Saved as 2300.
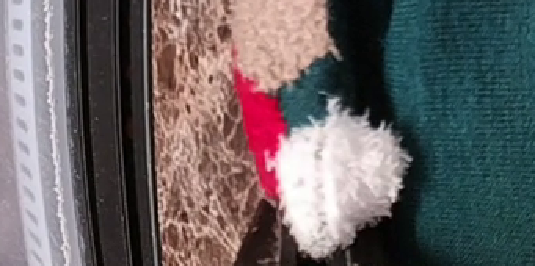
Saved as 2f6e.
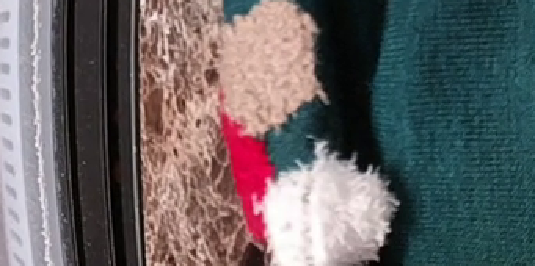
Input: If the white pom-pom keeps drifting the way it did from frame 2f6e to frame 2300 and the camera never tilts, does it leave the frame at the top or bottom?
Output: top
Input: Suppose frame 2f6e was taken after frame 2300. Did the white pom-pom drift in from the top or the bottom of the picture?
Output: the top
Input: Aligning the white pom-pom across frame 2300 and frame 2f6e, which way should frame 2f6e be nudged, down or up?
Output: up
